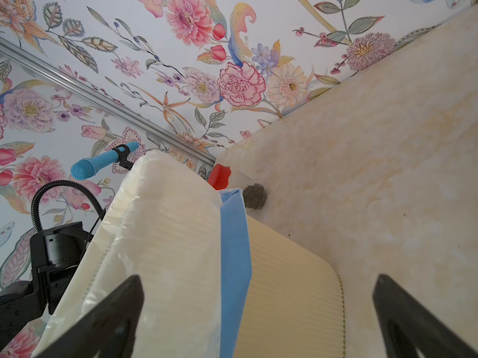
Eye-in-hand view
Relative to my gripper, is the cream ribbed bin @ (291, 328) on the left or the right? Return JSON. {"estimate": "right"}
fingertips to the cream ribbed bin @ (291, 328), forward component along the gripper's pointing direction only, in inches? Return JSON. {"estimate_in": 3.3}
